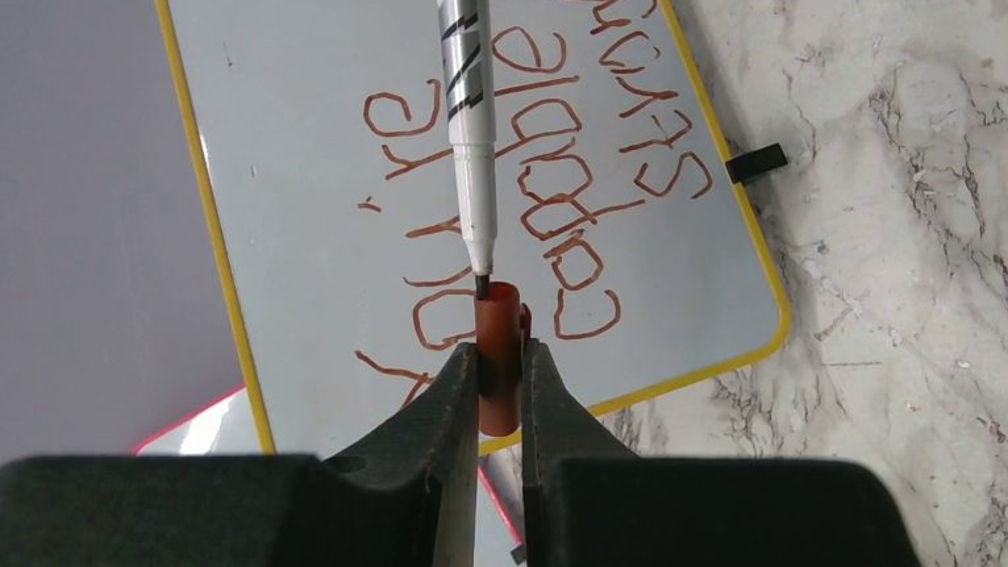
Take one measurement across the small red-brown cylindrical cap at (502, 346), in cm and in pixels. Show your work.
Physical size ≈ 3.9 cm
Opposite edges: (502, 282), (502, 436)
Apparent size = 436 - 282 = 154 px
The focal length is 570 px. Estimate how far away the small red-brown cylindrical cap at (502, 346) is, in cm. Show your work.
Depth = focal length · physical size / apparent size = 570 · 3.9 / 154 = 14.4 cm
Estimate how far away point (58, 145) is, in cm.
53.2
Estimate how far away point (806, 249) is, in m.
0.321
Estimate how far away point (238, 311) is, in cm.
28.3
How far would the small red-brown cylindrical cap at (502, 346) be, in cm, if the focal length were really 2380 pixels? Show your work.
Depth = focal length · physical size / apparent size = 2380 · 3.9 / 154 = 60.3 cm
